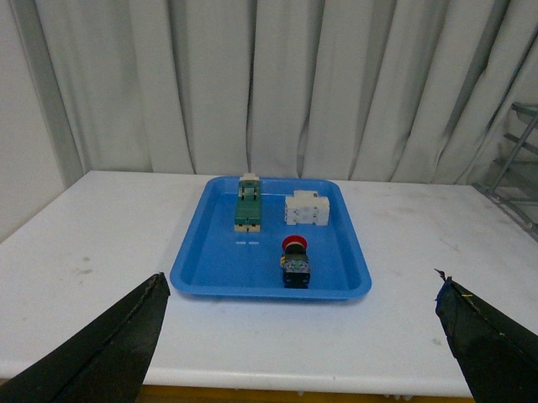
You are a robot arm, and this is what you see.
From the jaws, how far left or right is the blue tray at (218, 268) (inches)? -> left by 3.2 in
How far past the fingertips, in the pointing direction, is the button (inches)? -> 11.1 in
What is the projected distance from the fingertips to the blue tray along the approach direction (inches)? -> 11.9 in
